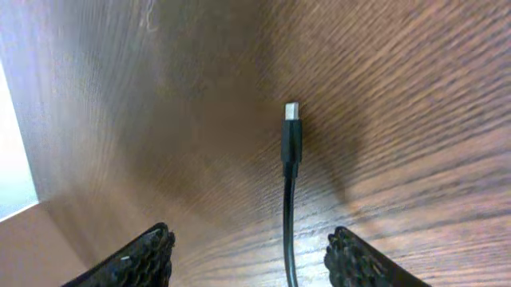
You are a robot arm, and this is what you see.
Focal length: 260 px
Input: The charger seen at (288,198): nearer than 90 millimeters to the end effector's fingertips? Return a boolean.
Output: true
